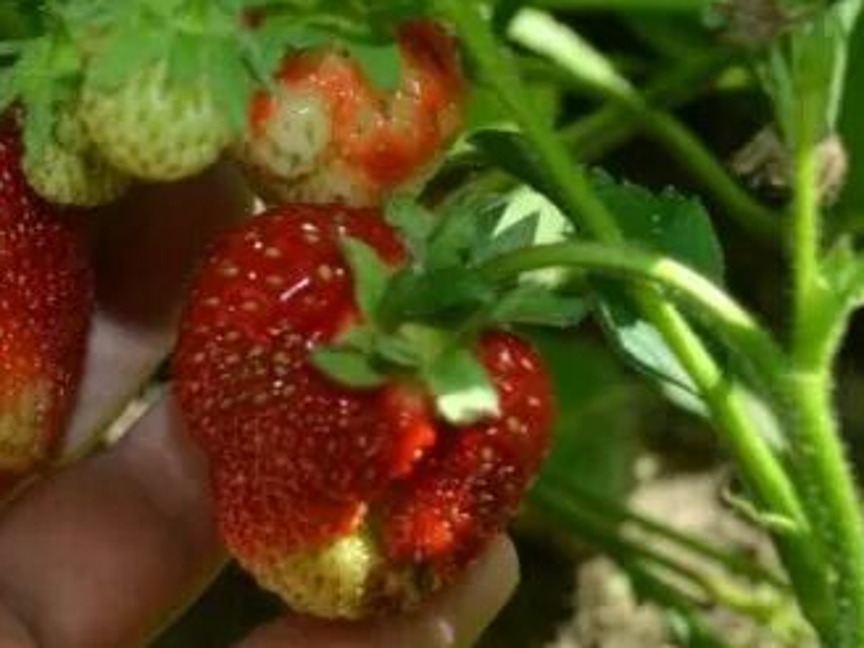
Operator: 2 cm wide hole, the ripe red strawberry near <330, 438> pass or not
A: No
B: Yes
Robot: A
Operator: how far away is the ripe red strawberry near <330, 438> from the camera in this shot
A: 10.8 cm
B: 19.8 cm
C: 66.0 cm
D: 36.1 cm
Robot: D
